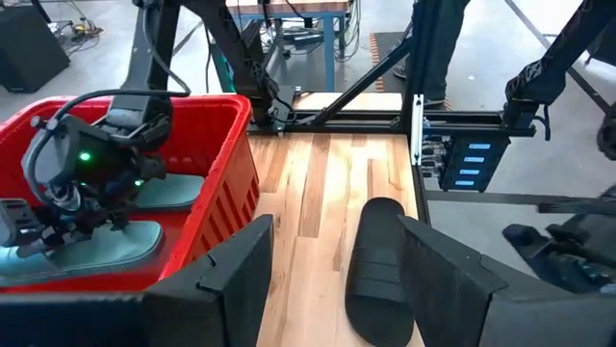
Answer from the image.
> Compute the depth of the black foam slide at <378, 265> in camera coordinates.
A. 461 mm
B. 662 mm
A
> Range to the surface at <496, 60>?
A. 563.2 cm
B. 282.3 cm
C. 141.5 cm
B
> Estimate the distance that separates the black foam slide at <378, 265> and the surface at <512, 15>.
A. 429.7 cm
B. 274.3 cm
A
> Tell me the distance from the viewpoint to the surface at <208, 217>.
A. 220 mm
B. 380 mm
B
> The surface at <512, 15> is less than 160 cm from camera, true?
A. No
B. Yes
A
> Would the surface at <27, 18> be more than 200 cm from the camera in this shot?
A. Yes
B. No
A
